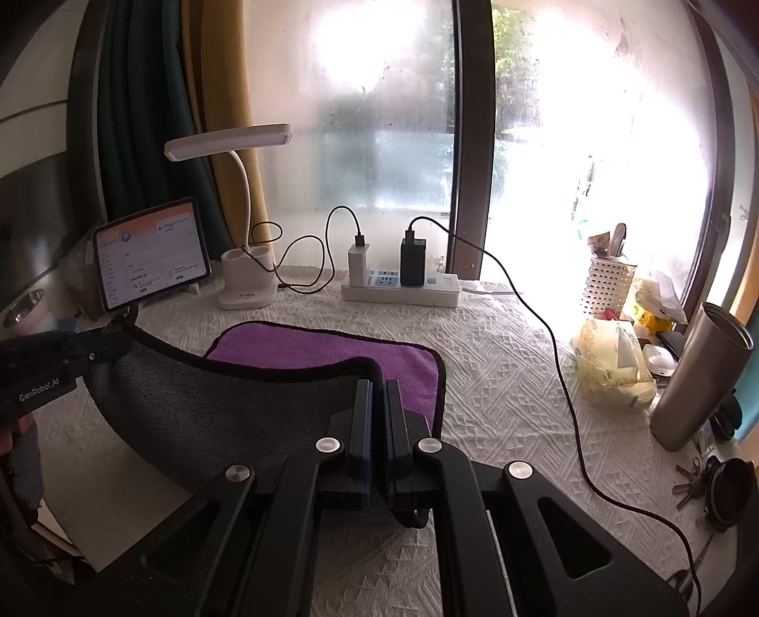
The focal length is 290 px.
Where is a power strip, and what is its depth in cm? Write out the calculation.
Pixel: (441, 290)
Endpoints: (342, 283), (460, 291)
Apparent size = sqrt((460 - 342)^2 + (291 - 283)^2) = 118 px
Actual size: about 18.7 cm
Depth = focal length * actual size / apparent size = 290 * 18.7 / 118 = 46.0 cm
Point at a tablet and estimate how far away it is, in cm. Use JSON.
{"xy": [151, 251], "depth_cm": 44.1}
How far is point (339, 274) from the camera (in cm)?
54.6
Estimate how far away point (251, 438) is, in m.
0.147
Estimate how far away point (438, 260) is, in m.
0.666
